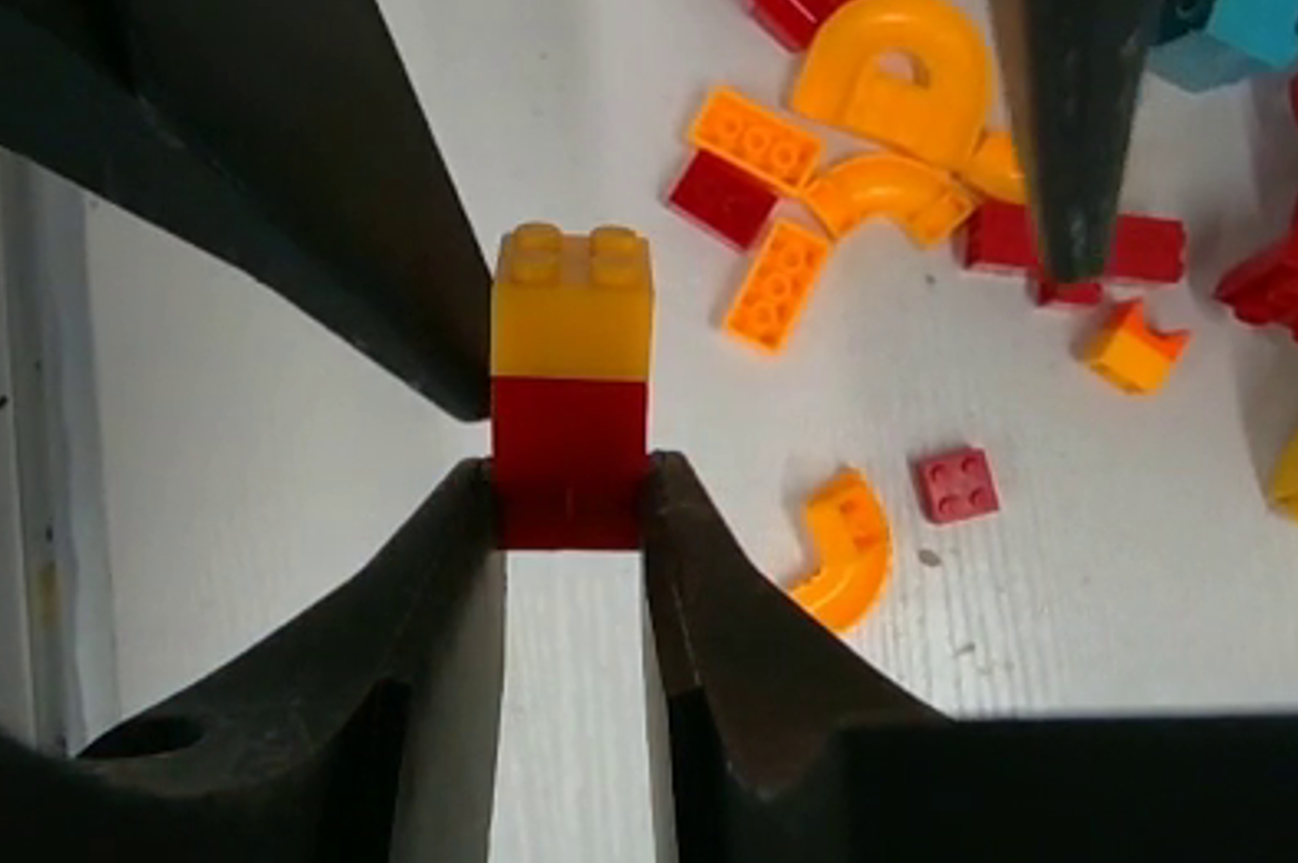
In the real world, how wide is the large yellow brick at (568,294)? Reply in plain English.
Best guess: 1.5 centimeters.
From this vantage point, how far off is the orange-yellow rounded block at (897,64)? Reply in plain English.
33.7 centimeters from the camera.
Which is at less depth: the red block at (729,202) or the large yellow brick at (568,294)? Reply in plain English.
It looks like the large yellow brick is nearer.
